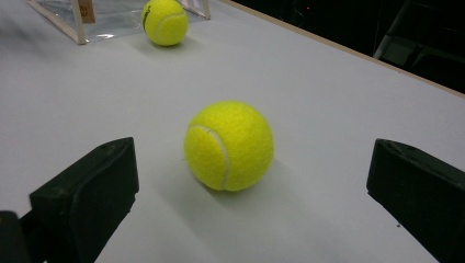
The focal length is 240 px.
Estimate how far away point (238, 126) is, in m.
0.15
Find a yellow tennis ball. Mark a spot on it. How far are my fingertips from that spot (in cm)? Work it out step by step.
Where the fingertips would meet: pixel (251, 145), depth ≈ 11.2 cm
Yellow tennis ball: pixel (165, 22), depth ≈ 32.3 cm
Forward = object depth - fingertip depth = 32.3 - 11.2 = 21.1 cm
Right of the fingertips ≈ -10.0 cm
Down from the fingertips ≈ -15.5 cm
Straight-line distance = sqrt(forward^2 + right^2 + down^2) = sqrt(21.1^2 + (-10.0)^2 + (-15.5)^2) = 28.0 cm
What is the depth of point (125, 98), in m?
0.26
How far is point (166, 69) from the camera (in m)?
0.31
